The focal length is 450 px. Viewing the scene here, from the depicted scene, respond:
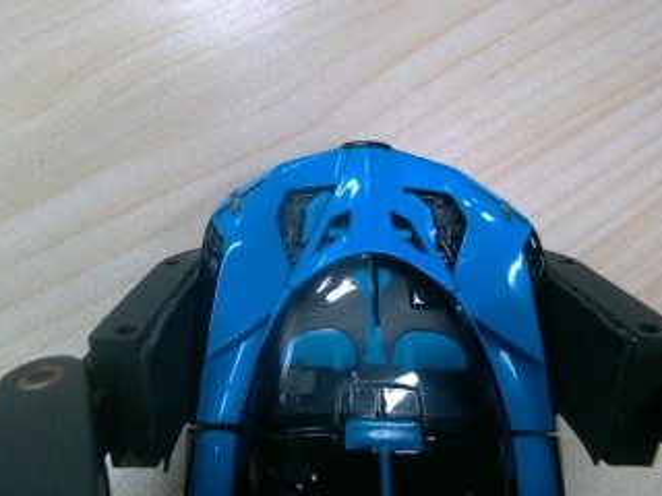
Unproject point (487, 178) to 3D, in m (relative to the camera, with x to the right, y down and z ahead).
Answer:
(0.043, -0.019, 0.124)

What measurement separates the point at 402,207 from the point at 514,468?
0.044 meters

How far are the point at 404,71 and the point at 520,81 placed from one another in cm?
3.5

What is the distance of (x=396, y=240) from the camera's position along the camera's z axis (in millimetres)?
76

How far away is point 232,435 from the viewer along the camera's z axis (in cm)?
6.9

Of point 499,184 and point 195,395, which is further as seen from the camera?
point 499,184

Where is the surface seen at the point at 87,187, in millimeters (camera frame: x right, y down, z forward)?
(-63, -16, 115)

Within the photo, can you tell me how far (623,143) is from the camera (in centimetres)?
13.2

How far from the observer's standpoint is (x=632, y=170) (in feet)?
0.422

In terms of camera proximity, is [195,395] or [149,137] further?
[149,137]

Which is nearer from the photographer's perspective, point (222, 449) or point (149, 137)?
point (222, 449)

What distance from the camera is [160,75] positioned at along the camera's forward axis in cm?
12.8

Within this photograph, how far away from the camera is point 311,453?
0.067 meters

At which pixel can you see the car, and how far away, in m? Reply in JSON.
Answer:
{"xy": [369, 311], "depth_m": 0.073}

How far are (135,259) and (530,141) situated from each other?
0.112 m

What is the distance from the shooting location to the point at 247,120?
12.5cm

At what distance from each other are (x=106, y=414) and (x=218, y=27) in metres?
0.117

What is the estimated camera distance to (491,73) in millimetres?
137
